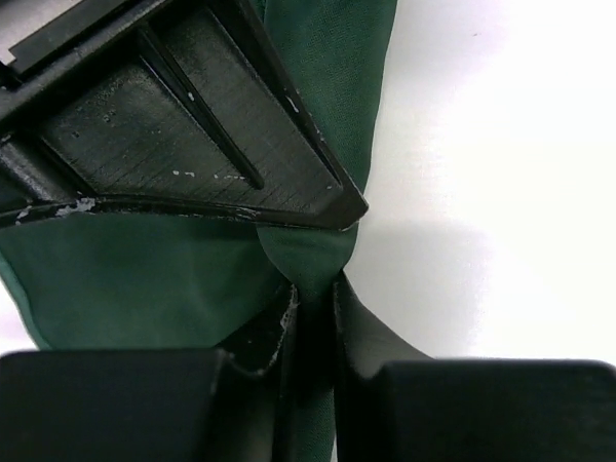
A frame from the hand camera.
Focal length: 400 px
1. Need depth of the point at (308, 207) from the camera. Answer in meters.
0.118
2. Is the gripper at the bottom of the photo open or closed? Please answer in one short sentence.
The gripper is closed.
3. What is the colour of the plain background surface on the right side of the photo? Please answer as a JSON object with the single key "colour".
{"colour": "white"}
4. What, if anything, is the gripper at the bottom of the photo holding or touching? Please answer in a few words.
A piece of dark green fabric.
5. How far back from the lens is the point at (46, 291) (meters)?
0.206
